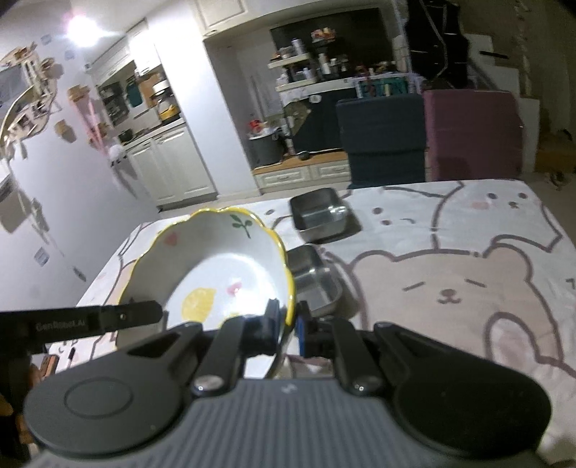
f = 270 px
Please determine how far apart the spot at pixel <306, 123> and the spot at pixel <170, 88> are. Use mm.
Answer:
Just about 1287 mm.
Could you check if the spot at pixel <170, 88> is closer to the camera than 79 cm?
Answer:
No
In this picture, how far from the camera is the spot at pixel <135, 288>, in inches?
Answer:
7.8 in or so.
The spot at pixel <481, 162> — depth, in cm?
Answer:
Depth: 147.3 cm.
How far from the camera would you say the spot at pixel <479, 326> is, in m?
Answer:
I'd say 0.292 m.
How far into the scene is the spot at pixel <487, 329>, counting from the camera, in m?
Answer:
About 0.283 m.
